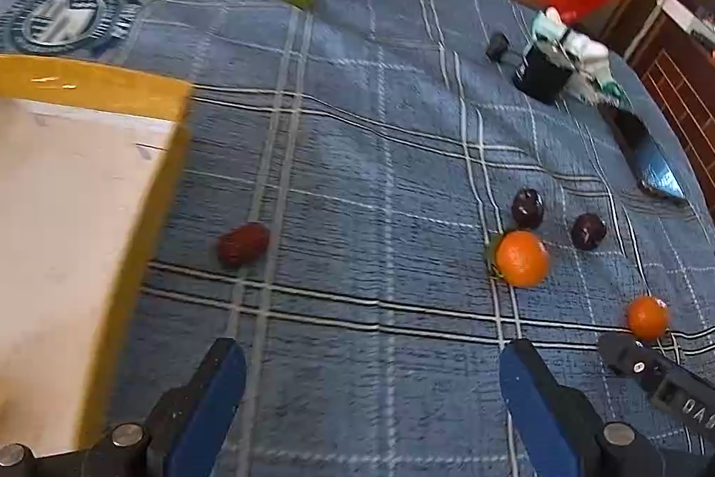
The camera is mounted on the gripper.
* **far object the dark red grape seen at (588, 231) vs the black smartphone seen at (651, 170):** the black smartphone
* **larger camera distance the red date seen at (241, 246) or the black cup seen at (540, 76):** the black cup
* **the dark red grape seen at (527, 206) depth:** 30.3 cm
